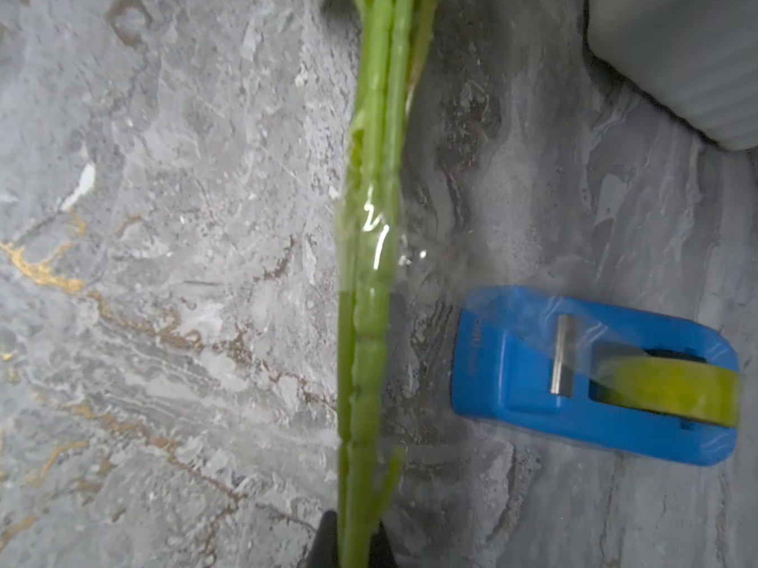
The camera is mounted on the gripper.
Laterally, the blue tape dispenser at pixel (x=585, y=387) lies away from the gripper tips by 9 cm right.
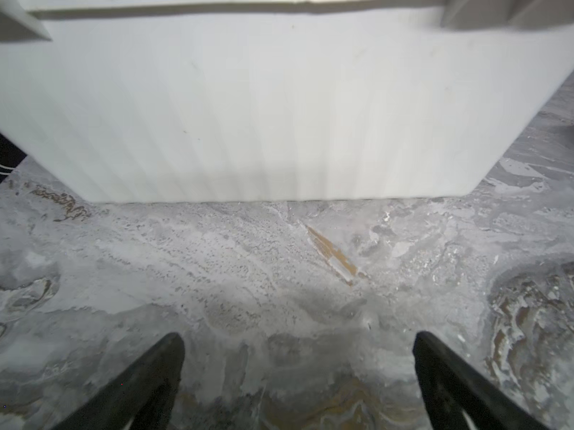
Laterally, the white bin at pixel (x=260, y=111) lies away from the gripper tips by 2 cm left.
